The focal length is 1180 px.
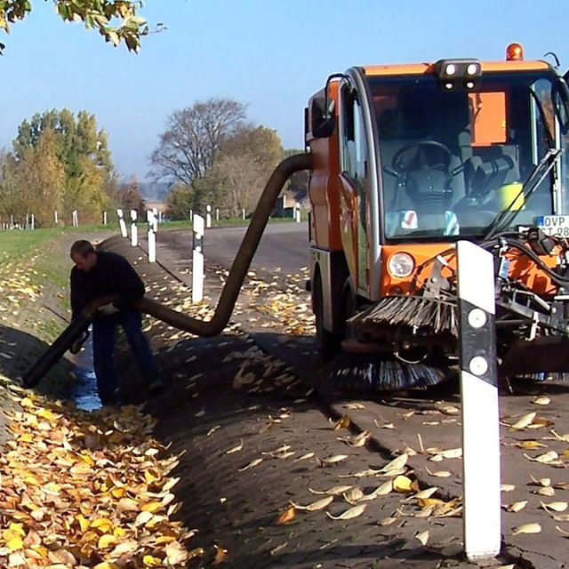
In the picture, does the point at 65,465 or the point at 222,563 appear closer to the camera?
the point at 222,563

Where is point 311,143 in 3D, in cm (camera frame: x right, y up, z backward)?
(28, 147, -1230)

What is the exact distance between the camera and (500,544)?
5152 millimetres

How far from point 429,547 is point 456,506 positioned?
2.15 ft

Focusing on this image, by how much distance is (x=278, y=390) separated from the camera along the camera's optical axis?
428 inches

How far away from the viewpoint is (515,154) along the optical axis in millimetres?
9609

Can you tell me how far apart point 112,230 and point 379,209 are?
57513 mm

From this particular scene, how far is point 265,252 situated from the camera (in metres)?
34.5

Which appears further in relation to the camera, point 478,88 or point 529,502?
point 478,88

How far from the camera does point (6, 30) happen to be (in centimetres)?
598

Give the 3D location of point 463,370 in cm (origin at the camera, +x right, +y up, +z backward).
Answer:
(78, -37, -512)

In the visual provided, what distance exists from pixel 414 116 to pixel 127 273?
13.5 feet

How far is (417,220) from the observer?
9266 mm

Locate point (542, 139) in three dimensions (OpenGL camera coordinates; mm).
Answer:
(2109, 1187, -9617)

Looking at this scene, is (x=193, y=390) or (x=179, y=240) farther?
(x=179, y=240)

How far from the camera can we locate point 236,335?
1500 cm

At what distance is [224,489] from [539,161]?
12.3ft

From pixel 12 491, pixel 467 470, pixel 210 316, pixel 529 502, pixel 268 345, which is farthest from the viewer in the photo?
pixel 210 316

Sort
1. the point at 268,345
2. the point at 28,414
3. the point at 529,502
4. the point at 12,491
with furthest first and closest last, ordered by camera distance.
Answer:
the point at 268,345 → the point at 28,414 → the point at 12,491 → the point at 529,502

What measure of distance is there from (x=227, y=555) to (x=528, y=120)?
4836 mm

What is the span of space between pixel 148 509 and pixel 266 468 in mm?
1029

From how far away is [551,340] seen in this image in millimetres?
8742

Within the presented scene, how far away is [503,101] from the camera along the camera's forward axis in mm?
9781
